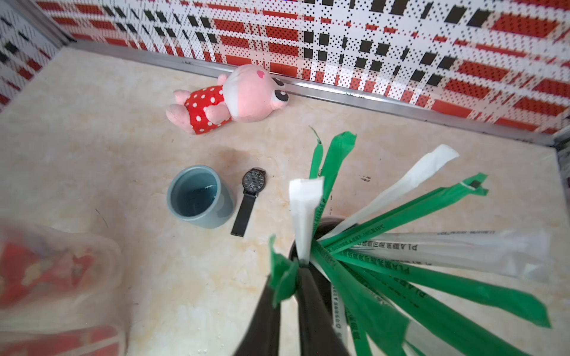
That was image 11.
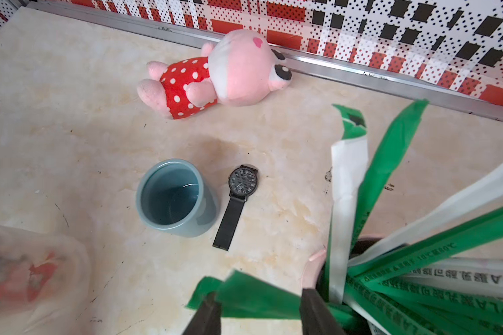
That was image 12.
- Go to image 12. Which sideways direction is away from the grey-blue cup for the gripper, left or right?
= right
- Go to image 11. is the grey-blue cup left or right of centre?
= left
